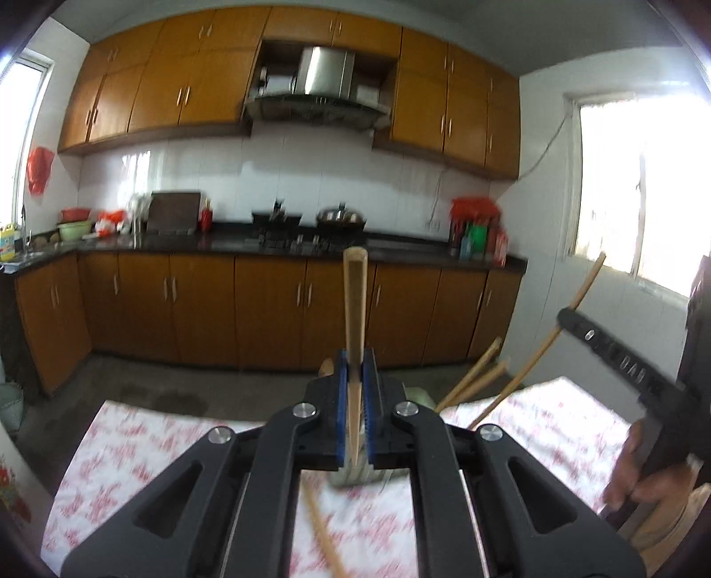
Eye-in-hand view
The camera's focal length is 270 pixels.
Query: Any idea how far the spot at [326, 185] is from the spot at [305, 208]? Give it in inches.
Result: 8in
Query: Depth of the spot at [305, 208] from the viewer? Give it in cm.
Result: 179cm
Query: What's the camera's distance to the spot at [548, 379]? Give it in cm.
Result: 143cm
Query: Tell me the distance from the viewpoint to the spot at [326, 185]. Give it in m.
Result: 1.77m
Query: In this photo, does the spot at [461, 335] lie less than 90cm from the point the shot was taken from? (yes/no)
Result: no
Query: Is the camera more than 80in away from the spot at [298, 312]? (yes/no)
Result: no
